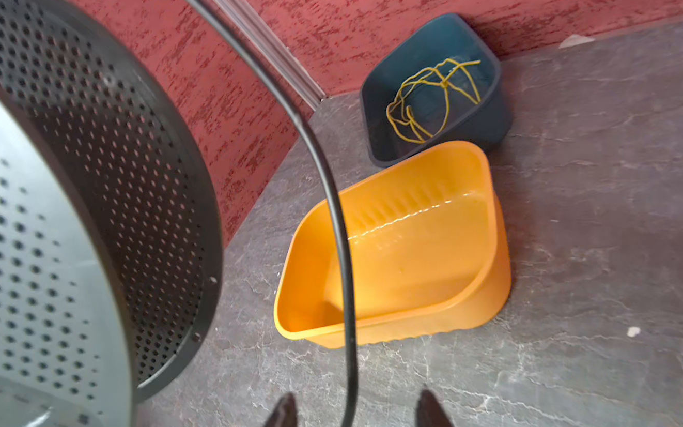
Input: Estimate the distance between the camera and the dark blue tray at [499, 128]. Report lengths in centimetres.
Output: about 36.0cm
Input: what is distance of the yellow tray at [397, 333] to the camera
Report lengths in centimetres.
Output: about 30.2cm
Input: Is the grey tabletop at [666, 235] nearer the camera than the spot at [316, 295], or is it the reverse?
Output: the grey tabletop at [666, 235]
Input: What's the as-the-crow-flies distance from the dark blue tray at [499, 128] to the grey tabletop at [666, 235]? Report lengths in centimetres.
Output: about 17.0cm
Input: When you look at this photo, can you tell me which of the two, the spot at [464, 245] or the spot at [306, 281], is positioned farther away from the camera that took it?
Output: the spot at [306, 281]
Input: How much distance lies between the spot at [576, 94] and the yellow tray at [397, 333], point to point? Report lengths in centimetres.
Output: about 28.4cm
Input: Based on this photo, what's the distance between the spot at [316, 295] and the spot at [306, 281]? Report lengths in centimetres.
Output: about 2.0cm
Input: How far apart are the spot at [471, 137] and the spot at [464, 245] in real space, point to point? Report lengths in centimetres.
Output: about 10.6cm
